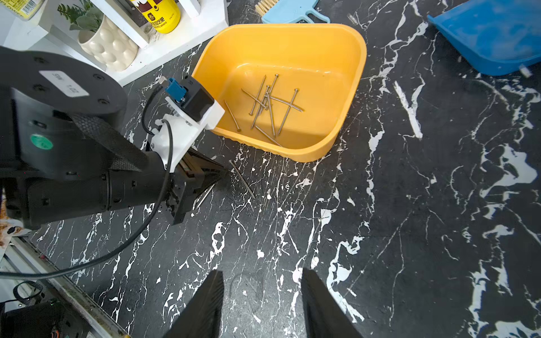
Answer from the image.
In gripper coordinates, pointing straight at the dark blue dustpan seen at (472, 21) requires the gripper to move up.
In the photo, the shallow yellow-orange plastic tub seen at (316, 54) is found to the right of the gripper.
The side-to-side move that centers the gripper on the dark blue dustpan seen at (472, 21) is 25.8 centimetres right.
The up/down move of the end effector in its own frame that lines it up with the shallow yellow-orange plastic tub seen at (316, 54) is 10.6 centimetres up.
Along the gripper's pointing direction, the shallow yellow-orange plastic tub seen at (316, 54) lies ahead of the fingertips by 25.5 centimetres.
